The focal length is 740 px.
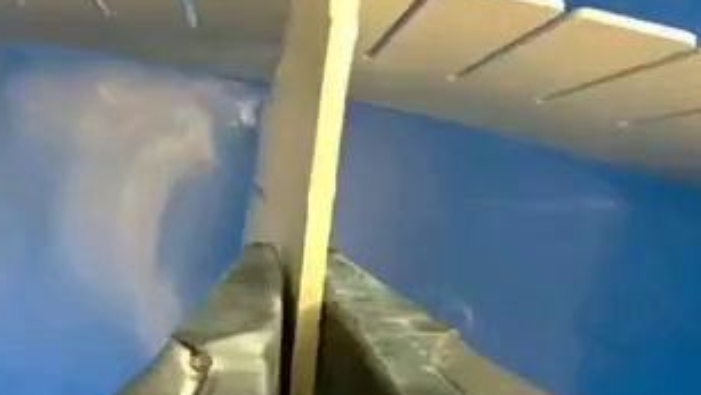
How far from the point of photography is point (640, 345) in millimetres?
293

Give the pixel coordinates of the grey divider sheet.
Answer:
[327, 78]

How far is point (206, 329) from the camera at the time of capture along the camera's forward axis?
7.6cm

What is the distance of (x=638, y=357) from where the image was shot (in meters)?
0.29

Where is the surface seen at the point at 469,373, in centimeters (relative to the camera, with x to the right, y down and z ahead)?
(1.0, 1.6, 7.0)

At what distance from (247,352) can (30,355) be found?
0.726 feet

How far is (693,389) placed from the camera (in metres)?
0.30

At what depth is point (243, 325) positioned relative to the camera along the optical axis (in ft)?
0.25

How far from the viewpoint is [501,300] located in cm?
28.4

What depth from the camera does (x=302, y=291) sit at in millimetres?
86

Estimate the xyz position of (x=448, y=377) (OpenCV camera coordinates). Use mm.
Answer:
(8, 16, 69)

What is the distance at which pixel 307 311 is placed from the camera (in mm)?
85
